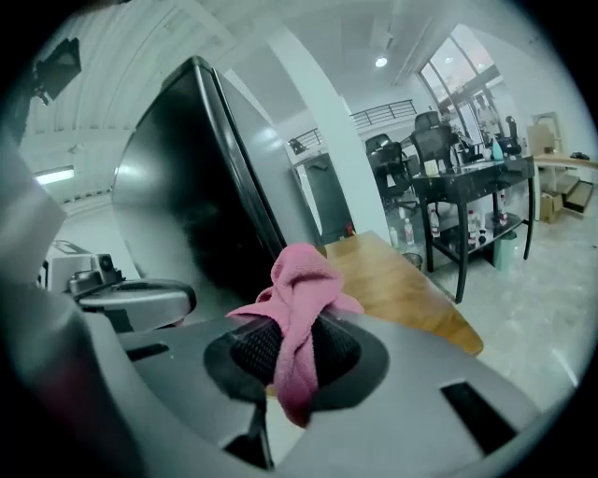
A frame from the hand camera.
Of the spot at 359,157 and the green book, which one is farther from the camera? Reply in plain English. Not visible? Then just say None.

None

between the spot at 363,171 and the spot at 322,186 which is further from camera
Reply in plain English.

The more distant is the spot at 322,186.

